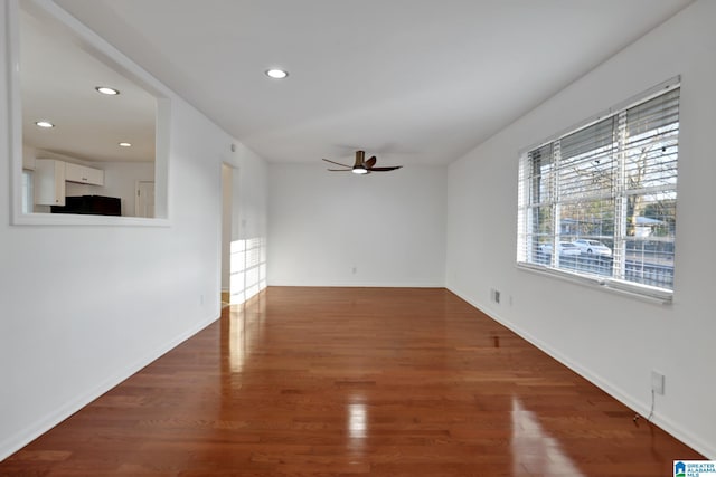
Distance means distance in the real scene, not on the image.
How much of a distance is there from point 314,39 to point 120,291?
7.71 ft

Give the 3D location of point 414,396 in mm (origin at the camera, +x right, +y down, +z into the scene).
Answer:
(403, 1126, 2535)

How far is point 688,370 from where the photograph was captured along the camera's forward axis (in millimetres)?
2000

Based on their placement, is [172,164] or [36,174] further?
[36,174]

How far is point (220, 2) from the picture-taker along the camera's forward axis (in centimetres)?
206

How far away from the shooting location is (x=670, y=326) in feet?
6.97

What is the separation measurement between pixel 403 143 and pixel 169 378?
4.21 m

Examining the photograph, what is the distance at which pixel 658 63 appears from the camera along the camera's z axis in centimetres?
225

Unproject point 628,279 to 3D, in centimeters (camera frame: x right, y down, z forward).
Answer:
(194, 30, 254)

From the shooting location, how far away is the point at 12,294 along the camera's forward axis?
1.86m

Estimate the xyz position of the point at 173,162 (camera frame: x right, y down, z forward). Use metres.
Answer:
(-1.78, -0.74, 3.44)

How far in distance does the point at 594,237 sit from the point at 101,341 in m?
3.83

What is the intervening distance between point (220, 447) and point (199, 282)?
8.21 feet

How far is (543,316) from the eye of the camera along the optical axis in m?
3.56

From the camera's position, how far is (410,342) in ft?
12.4

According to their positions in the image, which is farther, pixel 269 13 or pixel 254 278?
pixel 254 278

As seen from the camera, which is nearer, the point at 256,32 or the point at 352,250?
the point at 256,32

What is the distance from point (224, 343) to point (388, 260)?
4.26 metres

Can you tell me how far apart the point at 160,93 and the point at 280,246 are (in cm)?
427

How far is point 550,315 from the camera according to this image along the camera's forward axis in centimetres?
343

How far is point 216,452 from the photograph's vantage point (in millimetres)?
1876

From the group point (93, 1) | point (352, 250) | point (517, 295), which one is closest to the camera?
point (93, 1)

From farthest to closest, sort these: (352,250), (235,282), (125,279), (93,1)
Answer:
(352,250), (235,282), (125,279), (93,1)
